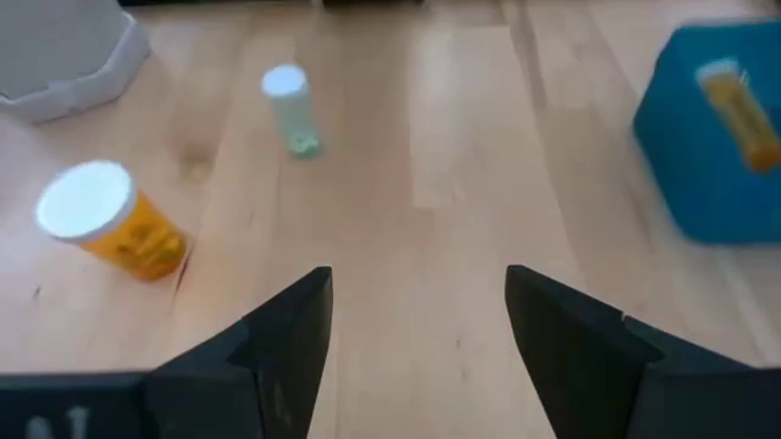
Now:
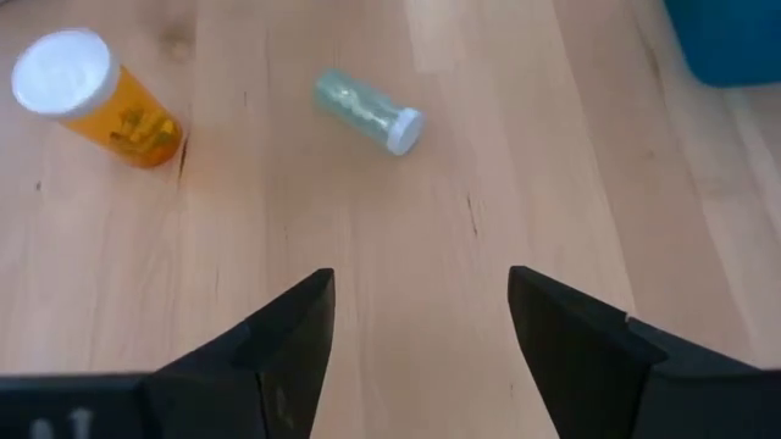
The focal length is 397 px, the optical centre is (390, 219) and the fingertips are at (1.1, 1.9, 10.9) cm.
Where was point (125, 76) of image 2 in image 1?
[141, 198]
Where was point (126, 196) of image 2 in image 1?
[121, 307]
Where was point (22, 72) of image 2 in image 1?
[47, 201]
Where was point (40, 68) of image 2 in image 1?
[64, 197]
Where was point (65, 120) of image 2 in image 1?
[81, 241]
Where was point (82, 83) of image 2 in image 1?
[101, 209]
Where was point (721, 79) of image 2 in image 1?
[706, 235]
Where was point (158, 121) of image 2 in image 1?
[165, 237]
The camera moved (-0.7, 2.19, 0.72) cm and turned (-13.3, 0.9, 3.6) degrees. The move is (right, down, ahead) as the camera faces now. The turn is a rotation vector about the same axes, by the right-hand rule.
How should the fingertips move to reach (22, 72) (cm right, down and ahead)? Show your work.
In image 1: (47, 201)
Lens distortion: small
Without the rotation = (47, 201) rotated by (13.3, -0.9, -3.6) degrees = (21, 128)
Parallax in y = 128 - 72 = 56 px
Pixels from centre = 128 - 219 = -91 px
Depth = (focal length * move down - pixels from centre * move ahead) / parallax = (397 * 2.19 - (-91) * 0.72) / 56 = (869.43 - (-65.52)) / 56 = 934.95 / 56 = 16.7 cm
Right of the camera: about -15.7 cm
Down from the camera: about -6.3 cm
Offset = (right, down, depth) - fingertips = (-15.7, -6.3, 16.7) - (1.1, 1.9, 10.9) = (-16.8, -8.2, 5.8) cm
Between the fingers? no
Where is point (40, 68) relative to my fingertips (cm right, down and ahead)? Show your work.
In image 1: (64, 197)
Lens distortion: small
Without the rotation = (64, 197) rotated by (13.3, -0.9, -3.6) degrees = (38, 123)
Parallax in y = 123 - 68 = 55 px
Pixels from centre = 123 - 219 = -96 px
Depth = (focal length * move down - pixels from centre * move ahead) / parallax = (397 * 2.19 - (-96) * 0.72) / 55 = (869.43 - (-69.12)) / 55 = 938.55 / 55 = 17.1 cm
Right of the camera: about -15.3 cm
Down from the camera: about -6.6 cm
Offset = (right, down, depth) - fingertips = (-15.3, -6.6, 17.1) - (1.1, 1.9, 10.9) = (-16.4, -8.5, 6.2) cm
Between the fingers? no
